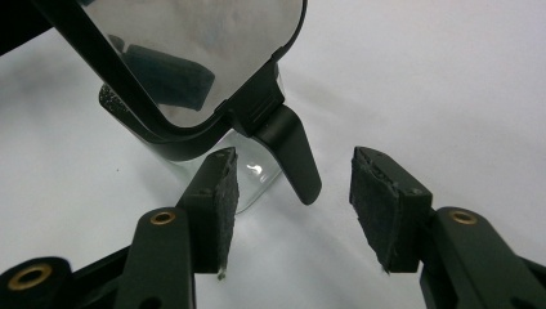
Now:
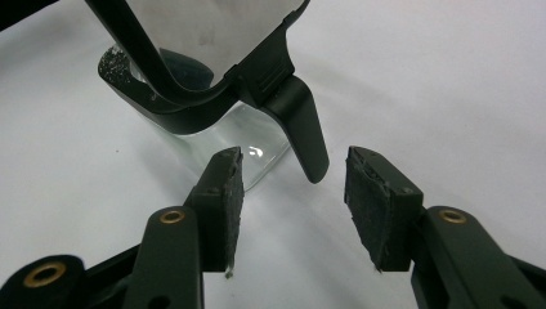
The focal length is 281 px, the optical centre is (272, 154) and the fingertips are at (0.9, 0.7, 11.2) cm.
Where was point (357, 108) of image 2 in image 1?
[351, 128]
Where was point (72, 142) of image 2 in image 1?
[74, 161]
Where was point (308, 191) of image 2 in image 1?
[303, 210]
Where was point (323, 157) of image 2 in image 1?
[315, 180]
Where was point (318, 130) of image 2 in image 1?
[309, 156]
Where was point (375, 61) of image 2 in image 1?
[369, 81]
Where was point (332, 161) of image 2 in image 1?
[326, 182]
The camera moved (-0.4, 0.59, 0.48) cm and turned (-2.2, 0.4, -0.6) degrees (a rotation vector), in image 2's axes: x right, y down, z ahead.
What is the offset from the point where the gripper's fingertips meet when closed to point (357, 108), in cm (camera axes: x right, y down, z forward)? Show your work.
Match in image 1: (351, 128)
Lens distortion: small
Without the rotation = (351, 128) rotated by (2.2, -0.4, 0.6) degrees = (350, 118)
Shift in y = 118 - 108 = 10 px
Pixels from centre = 118 - 154 = -36 px
Depth = (focal length · move down - pixels from centre · move ahead) / shift = (281 · 0.59 - (-36) · 0.48) / 10 = (165.79 - (-17.28)) / 10 = 183.07 / 10 = 18.3 cm
Right of the camera = (x - centre x) · depth / focal length = (357 - 272) · 18.3 / 281 = 5.5 cm
Down from the camera = (y - centre y) · depth / focal length = (108 - 154) · 18.3 / 281 = -3.0 cm
Offset = (right, down, depth) - fingertips = (5.5, -3.0, 18.3) - (0.9, 0.7, 11.2) = (4.6, -3.7, 7.1) cm
Between the fingers? no
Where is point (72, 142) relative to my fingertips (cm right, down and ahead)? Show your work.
Match in image 1: (74, 161)
Lens distortion: small
Without the rotation = (74, 161) rotated by (2.2, -0.4, 0.6) degrees = (71, 148)
Shift in y = 148 - 142 = 6 px, too small to triangulate
Depth by eye ≈ 22.9 cm
Right of the camera ≈ -16.5 cm
Down from the camera ≈ -1.0 cm
Offset = (right, down, depth) - fingertips = (-16.5, -1.0, 22.9) - (0.9, 0.7, 11.2) = (-17.4, -1.7, 11.7) cm
Between the fingers? no
